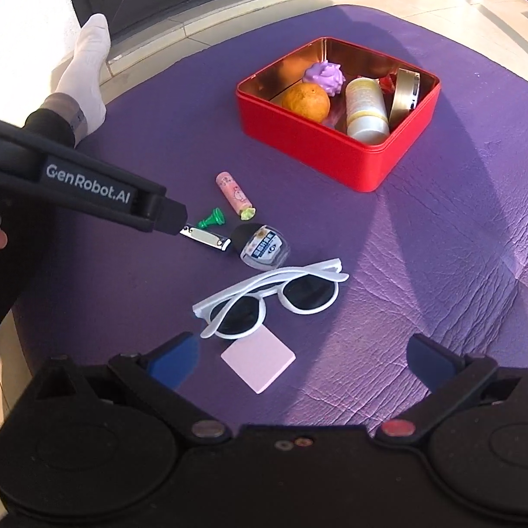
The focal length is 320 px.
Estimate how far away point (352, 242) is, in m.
0.294
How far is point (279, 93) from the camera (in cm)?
38.6
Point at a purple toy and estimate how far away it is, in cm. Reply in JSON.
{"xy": [324, 74], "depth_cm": 33.8}
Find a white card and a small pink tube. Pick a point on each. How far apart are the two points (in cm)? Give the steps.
White card: at (259, 357), depth ≈ 24.7 cm
Small pink tube: at (225, 183), depth ≈ 30.8 cm
Difference in the image plane ≈ 16.0 cm
Depth difference = 30.8 - 24.7 = 6.1 cm
Straight-line distance = √(difference in the image plane² + depth difference²) = √(16.0² + 6.1²) = 17.1 cm
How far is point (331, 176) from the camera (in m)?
0.328
